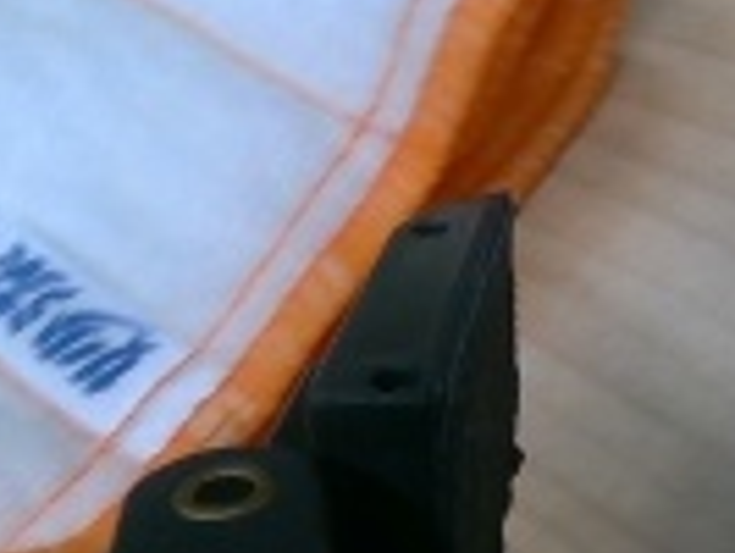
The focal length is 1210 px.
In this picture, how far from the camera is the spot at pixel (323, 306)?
Roughly 13.3 cm.

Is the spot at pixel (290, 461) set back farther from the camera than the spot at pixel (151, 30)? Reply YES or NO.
NO

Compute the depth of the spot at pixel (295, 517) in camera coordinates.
Roughly 6.8 cm.

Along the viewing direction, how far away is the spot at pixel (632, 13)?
The camera is 16.3 cm from the spot at pixel (632, 13).

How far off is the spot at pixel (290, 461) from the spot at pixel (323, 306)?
That's roughly 6.1 cm.

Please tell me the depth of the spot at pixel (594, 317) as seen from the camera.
Estimated at 14.0 cm.

